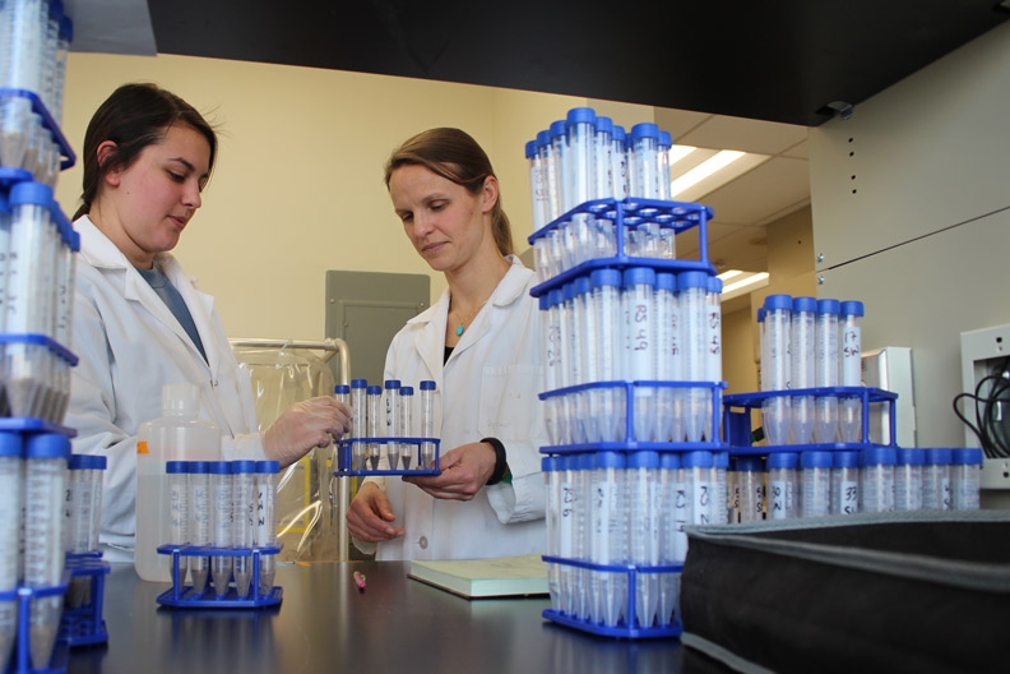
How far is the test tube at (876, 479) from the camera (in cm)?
95.6
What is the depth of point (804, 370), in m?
1.074
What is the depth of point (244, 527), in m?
0.939
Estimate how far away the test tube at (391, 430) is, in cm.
158.5
